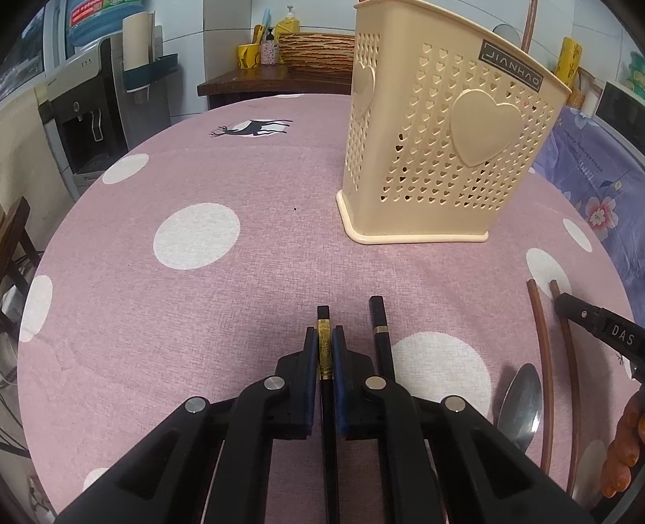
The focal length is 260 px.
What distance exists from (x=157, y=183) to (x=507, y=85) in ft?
0.97

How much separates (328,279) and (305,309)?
2.5 cm

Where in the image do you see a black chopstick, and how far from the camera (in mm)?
(323, 323), 127 mm

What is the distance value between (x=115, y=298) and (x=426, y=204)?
0.22 metres

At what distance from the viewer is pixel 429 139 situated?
118mm

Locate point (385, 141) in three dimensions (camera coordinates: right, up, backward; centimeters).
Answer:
(3.2, 6.2, -11.8)

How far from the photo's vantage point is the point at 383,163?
0.423 feet

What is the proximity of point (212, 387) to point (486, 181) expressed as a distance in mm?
209

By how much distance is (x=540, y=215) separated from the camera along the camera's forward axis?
0.805ft

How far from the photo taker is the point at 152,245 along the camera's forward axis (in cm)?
16.1

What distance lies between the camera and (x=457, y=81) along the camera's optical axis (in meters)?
0.09

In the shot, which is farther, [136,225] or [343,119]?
[343,119]

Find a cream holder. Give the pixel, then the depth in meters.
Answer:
(441, 135), 0.114 meters

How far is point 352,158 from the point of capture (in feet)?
0.52

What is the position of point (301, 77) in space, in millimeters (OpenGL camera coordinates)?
(-60, 513, -575)

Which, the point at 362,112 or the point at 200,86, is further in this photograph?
the point at 200,86

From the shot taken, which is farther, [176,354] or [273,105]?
[273,105]

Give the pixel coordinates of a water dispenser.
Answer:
(86,114)

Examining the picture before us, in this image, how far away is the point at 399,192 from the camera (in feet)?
0.48

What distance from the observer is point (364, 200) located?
6.03 inches

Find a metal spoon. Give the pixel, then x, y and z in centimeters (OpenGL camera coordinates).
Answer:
(520, 402), at (10.7, -7.5, -9.1)

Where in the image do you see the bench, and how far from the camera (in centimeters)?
(199, 281), 14.6 centimeters

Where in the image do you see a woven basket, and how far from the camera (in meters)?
(316, 51), 0.516 meters
